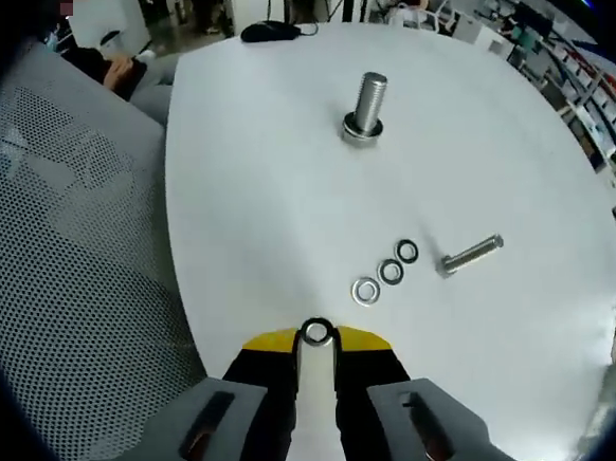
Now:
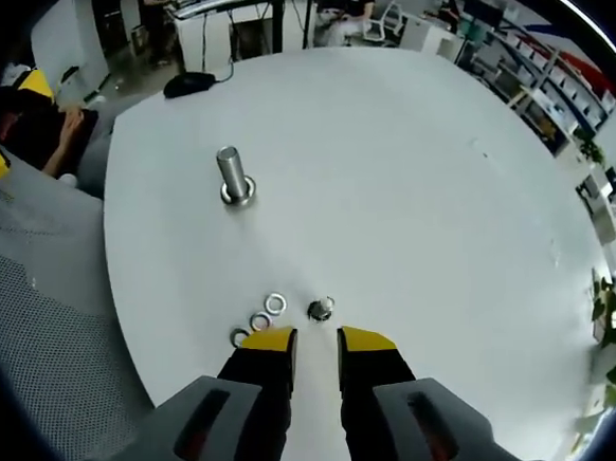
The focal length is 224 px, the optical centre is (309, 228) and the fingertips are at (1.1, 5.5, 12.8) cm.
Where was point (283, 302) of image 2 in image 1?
[415, 252]
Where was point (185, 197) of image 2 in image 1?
[289, 127]
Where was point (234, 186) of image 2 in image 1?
[367, 118]
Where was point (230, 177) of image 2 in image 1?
[367, 105]
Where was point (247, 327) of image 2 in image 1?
[375, 275]
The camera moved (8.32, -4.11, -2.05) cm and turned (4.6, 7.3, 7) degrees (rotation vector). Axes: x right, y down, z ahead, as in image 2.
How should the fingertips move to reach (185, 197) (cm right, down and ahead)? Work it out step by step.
Same point in image 1: (289, 127)
Lens distortion: too large to triangulate
Estimated depth ≈ 22.1 cm
Right of the camera ≈ -13.8 cm
Down from the camera ≈ -3.5 cm
From the fingertips = (right, down, depth) - fingertips = (-13.8, -3.5, 22.1) - (1.1, 5.5, 12.8) = (-14.9, -9.0, 9.3) cm
Is that point where the fingertips would close? no
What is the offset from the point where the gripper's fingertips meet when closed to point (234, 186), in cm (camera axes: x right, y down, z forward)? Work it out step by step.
Same point in image 1: (367, 118)
Lens distortion: too large to triangulate
Estimated depth ≈ 19.2 cm
Right of the camera ≈ -6.8 cm
Down from the camera ≈ -3.8 cm
From the fingertips = (right, down, depth) - fingertips = (-6.8, -3.8, 19.2) - (1.1, 5.5, 12.8) = (-7.9, -9.3, 6.4) cm
Is that point where the fingertips would close? no
